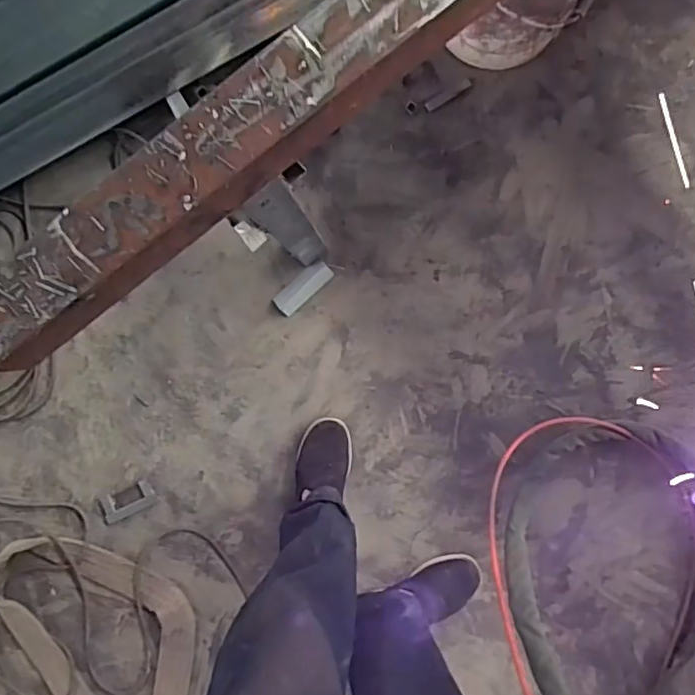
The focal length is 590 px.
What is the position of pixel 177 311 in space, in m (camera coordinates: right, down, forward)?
(-0.353, -0.075, 1.221)

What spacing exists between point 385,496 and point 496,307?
0.443 metres

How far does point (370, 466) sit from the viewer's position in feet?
3.934

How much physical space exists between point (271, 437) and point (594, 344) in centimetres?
67.5

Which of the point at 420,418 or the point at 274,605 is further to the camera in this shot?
the point at 420,418

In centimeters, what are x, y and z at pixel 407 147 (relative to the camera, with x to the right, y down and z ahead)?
(12.0, -39.8, 117.1)

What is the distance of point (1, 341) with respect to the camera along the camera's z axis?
1.872 feet

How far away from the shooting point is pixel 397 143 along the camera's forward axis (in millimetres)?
1173

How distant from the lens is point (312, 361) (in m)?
1.212

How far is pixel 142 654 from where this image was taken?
48.48 inches

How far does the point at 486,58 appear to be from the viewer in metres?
1.122

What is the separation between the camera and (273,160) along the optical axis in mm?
583

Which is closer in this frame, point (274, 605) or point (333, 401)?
point (274, 605)

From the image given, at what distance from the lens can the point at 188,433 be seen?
1225mm

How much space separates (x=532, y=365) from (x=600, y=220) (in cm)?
31.2

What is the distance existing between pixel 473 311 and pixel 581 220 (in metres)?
0.273

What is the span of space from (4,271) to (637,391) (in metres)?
1.088

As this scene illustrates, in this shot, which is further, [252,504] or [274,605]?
[252,504]

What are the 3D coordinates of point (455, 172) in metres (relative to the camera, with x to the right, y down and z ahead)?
(0.214, -0.347, 1.166)

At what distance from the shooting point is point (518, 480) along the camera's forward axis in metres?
1.140

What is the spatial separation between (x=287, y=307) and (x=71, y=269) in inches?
25.76
